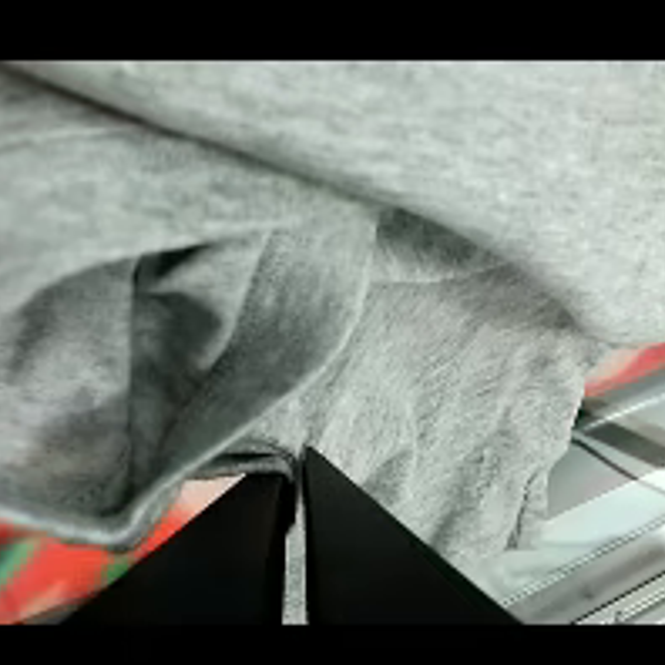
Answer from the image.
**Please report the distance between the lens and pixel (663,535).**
386 millimeters

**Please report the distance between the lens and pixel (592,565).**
367 millimeters

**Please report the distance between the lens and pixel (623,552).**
375 millimeters

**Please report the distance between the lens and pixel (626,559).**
381 millimeters

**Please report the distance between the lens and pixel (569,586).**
368 millimeters

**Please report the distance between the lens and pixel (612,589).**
398 millimeters

